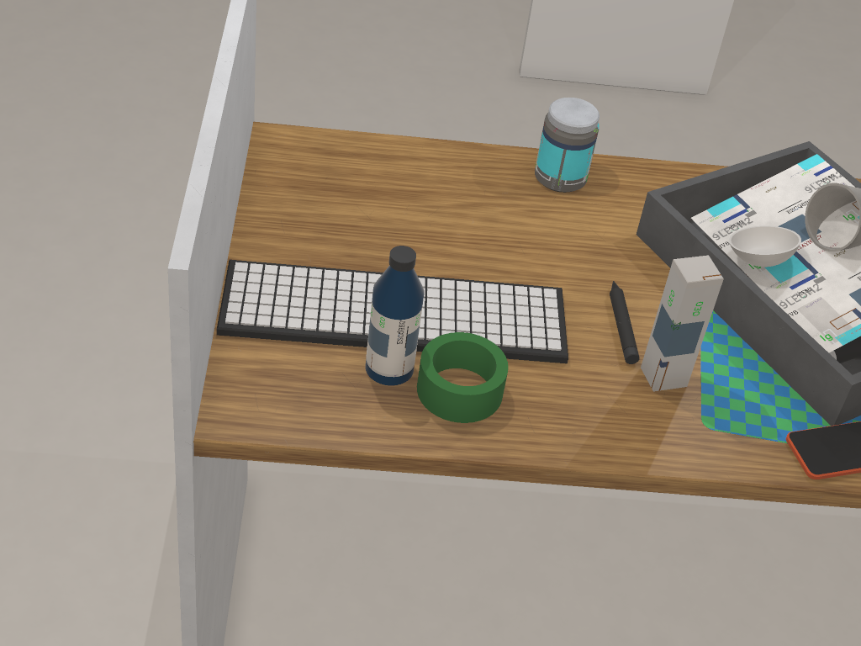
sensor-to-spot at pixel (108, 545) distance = 8.0 feet.
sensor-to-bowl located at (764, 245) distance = 5.9 feet.
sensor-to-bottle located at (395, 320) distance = 5.1 feet.
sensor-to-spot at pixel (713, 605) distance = 8.1 feet.
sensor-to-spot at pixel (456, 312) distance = 5.6 feet.
